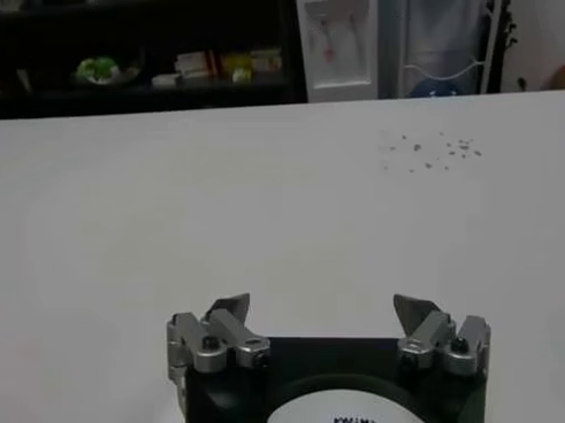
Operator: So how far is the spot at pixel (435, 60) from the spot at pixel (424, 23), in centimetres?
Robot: 17.3 cm
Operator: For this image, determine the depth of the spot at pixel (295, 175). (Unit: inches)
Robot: 18.2 in
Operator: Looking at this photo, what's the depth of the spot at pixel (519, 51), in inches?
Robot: 65.2 in
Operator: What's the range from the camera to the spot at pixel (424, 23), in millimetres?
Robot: 1671 mm
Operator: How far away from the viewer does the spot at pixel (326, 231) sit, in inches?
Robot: 14.7 in
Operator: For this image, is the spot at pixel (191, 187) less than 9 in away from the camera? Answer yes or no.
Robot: no
